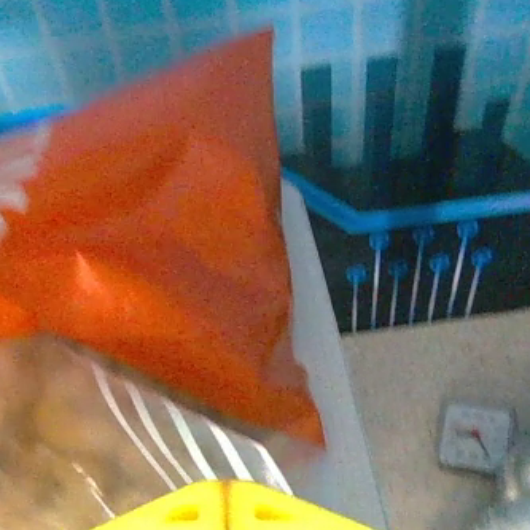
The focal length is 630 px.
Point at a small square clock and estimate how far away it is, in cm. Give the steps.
Location: (476, 435)
Edges: (472, 470), (480, 407)
Span in the image = sqrt((480 - 472)^2 + (470 - 407)^2) = 64 px
True span: about 5.5 cm
Depth = focal length * true span / span in the image = 630 * 5.5 / 64 = 54.1 cm
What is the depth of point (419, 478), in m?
0.515
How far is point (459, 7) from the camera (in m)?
0.375
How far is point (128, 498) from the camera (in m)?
0.134
